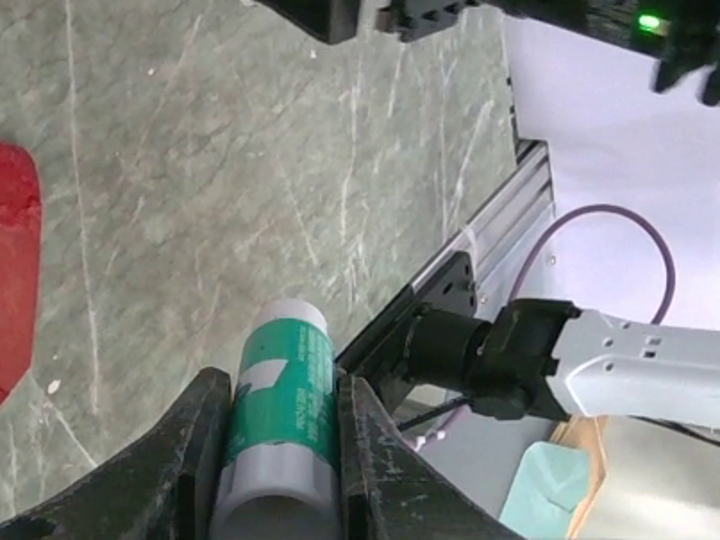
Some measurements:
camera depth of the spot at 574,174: 32.8 inches
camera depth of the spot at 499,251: 30.8 inches
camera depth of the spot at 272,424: 4.5 inches
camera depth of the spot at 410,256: 25.5 inches
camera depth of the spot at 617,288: 34.5 inches
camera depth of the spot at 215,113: 17.7 inches
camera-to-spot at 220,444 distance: 4.4 inches
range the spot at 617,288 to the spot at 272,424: 32.3 inches
